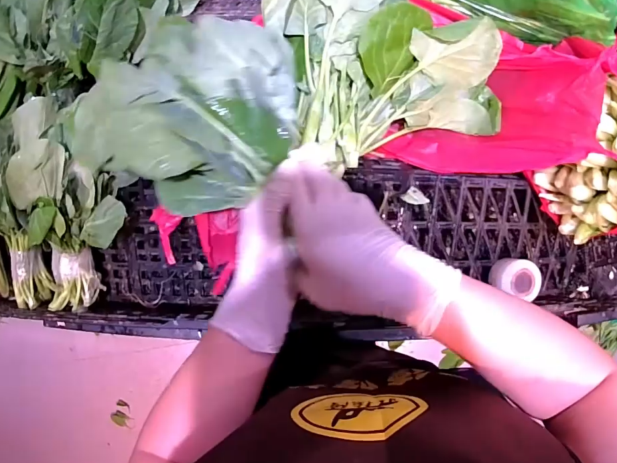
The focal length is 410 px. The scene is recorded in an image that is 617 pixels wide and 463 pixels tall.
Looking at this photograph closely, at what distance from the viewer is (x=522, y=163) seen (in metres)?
0.45

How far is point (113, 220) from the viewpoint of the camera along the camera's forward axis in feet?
1.40

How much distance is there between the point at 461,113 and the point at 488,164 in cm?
8.7

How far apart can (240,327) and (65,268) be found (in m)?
0.28

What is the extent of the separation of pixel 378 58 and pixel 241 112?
20.8 centimetres

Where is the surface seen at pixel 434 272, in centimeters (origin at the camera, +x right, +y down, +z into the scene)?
(8.6, 2.8, 27.2)

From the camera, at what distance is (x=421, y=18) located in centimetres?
45.2

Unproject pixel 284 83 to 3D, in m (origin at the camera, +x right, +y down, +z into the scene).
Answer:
(-0.024, -0.132, 0.353)

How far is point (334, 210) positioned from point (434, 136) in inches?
11.48

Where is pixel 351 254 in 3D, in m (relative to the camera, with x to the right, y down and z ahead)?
(0.029, 0.016, 0.283)

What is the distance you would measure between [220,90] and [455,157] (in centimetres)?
31.7

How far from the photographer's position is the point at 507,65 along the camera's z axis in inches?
18.42

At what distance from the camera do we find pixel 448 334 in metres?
0.26

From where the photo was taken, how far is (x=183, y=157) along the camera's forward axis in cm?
30.3

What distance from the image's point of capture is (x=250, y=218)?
336 millimetres

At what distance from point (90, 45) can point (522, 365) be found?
1.697ft

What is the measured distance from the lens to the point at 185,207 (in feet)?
1.10

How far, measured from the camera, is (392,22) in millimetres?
435
